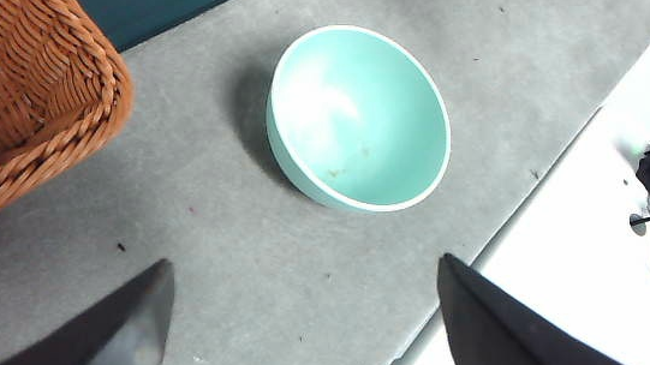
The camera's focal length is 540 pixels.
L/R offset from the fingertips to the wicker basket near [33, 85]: Left: 146 mm
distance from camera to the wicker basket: 288 mm
